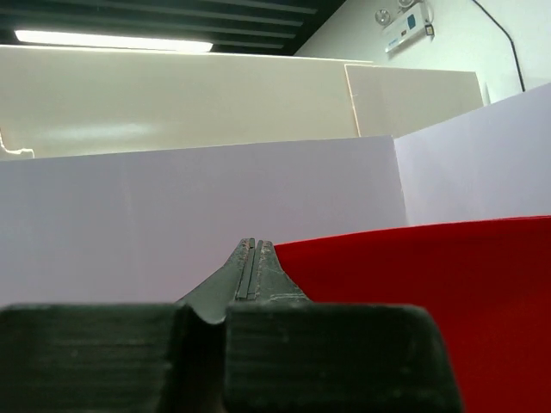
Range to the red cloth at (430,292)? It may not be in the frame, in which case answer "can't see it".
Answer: The red cloth at (430,292) sits about 178 mm away.
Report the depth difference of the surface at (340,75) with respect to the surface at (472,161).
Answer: 229 mm more distance.
